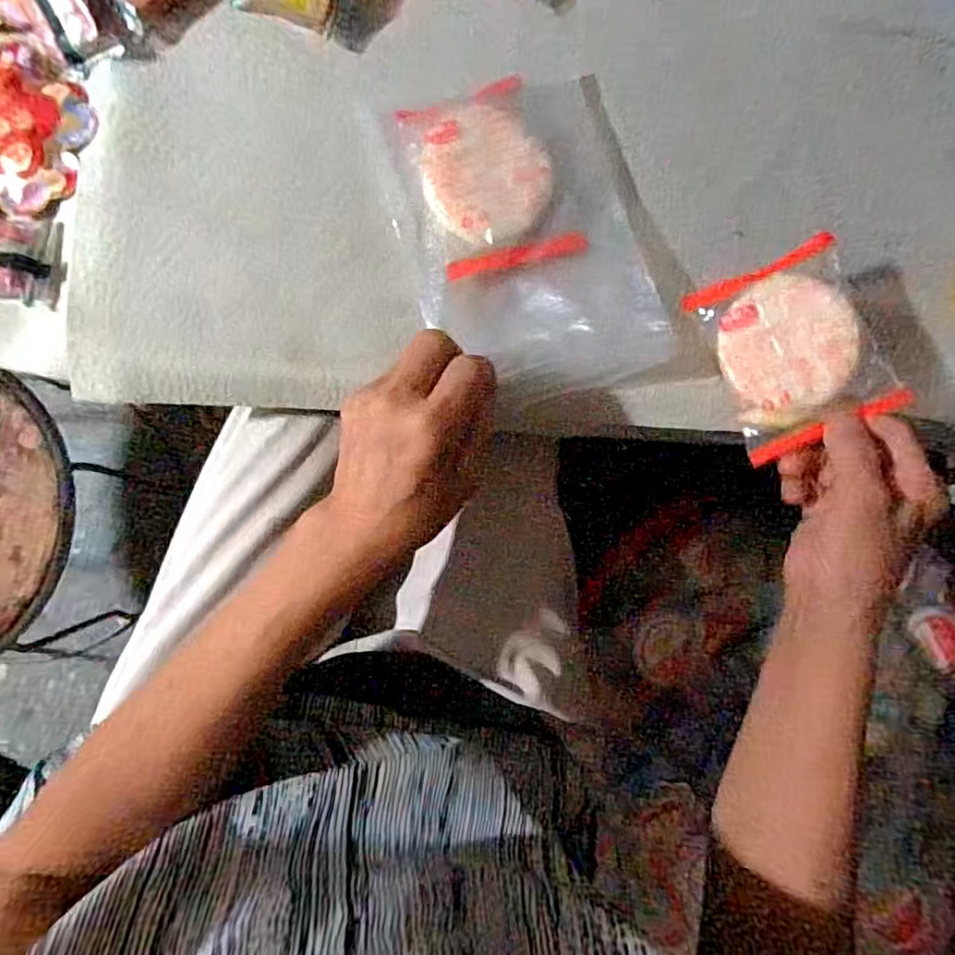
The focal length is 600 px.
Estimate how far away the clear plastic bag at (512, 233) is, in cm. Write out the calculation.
Endpoints: (504, 77), (594, 387)
Actual span ~ 19.0 cm
Span in the image = sqrt((594 - 504)**2 + (387 - 77)**2) = 323 px
Depth = focal length * actual span / span in the image = 600 * 19.0 / 323 = 35.3 cm
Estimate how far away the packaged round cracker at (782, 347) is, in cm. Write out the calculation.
Endpoints: (735, 275), (815, 444)
Actual span ~ 11.0 cm
Span in the image = sqrt((815 - 735)**2 + (444 - 275)**2) = 187 px
Depth = focal length * actual span / span in the image = 600 * 11.0 / 187 = 35.3 cm
